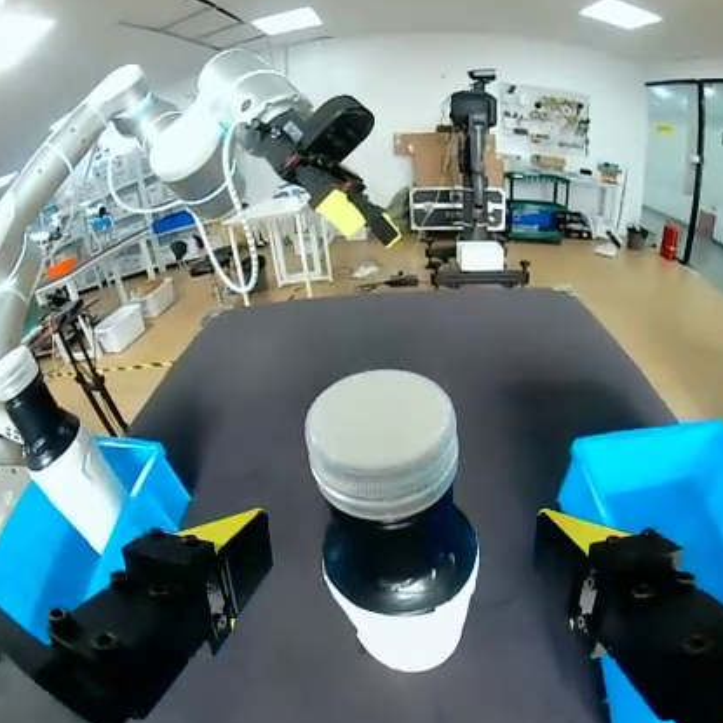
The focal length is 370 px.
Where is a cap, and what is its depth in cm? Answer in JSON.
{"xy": [378, 429], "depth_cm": 8.9}
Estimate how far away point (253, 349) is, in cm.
51.0
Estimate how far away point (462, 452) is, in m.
0.344
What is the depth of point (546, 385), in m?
0.419
